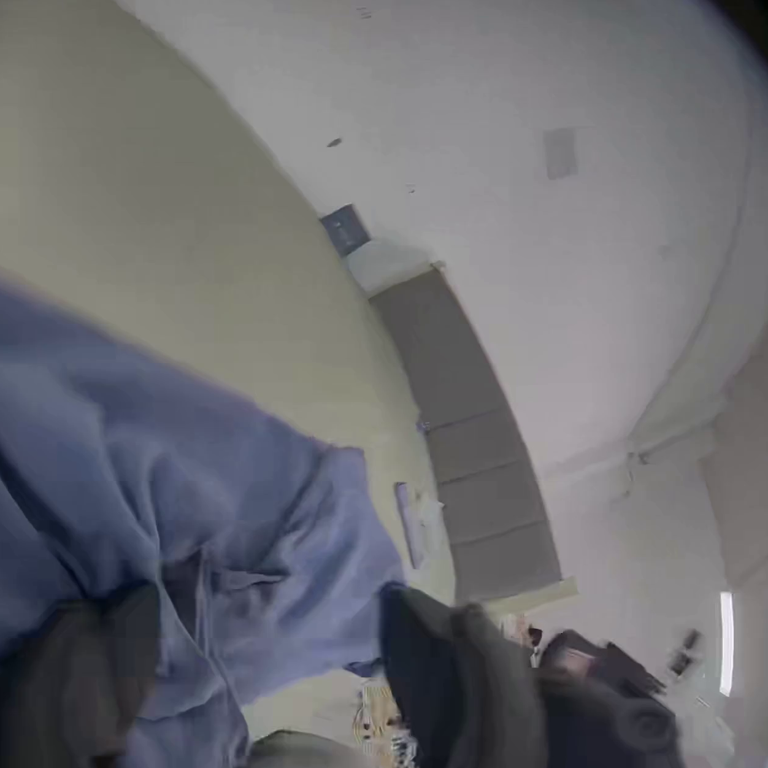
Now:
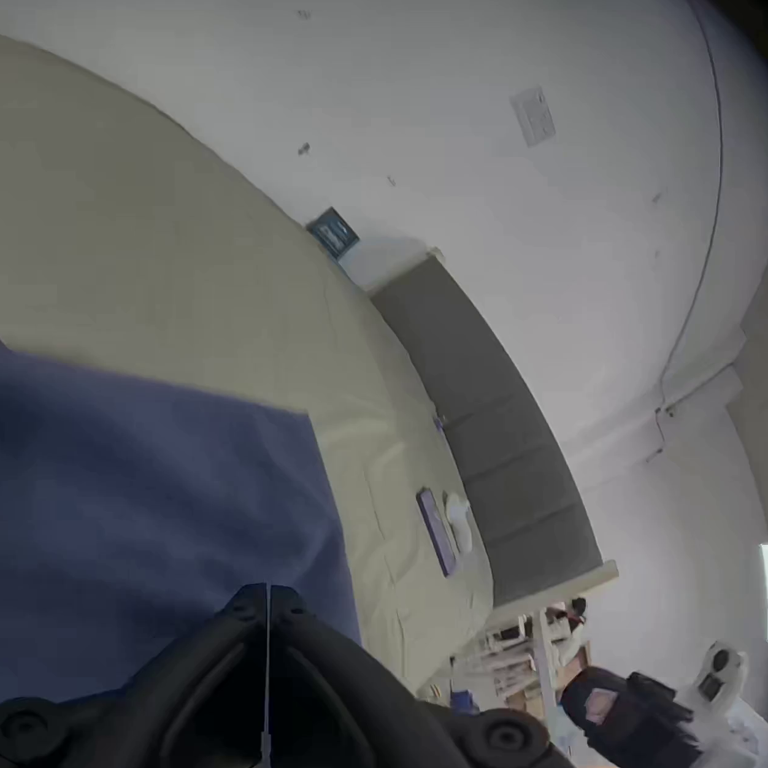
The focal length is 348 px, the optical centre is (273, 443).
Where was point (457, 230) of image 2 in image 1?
[465, 249]
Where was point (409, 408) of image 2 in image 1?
[395, 407]
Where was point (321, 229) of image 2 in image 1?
[334, 224]
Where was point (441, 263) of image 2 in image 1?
[444, 277]
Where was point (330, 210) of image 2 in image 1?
[348, 208]
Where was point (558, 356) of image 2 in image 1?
[542, 386]
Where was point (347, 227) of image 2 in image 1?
[361, 228]
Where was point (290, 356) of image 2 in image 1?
[300, 333]
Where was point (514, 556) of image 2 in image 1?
[477, 562]
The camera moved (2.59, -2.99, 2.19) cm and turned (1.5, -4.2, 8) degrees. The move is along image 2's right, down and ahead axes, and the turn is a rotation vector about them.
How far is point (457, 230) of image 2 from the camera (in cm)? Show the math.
In image 1: (465, 249)
Lens distortion: too large to triangulate
Depth by eye ≈ 104.4 cm
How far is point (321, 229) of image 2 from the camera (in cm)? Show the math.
In image 1: (334, 224)
Lens distortion: too large to triangulate
Depth by eye ≈ 102.5 cm
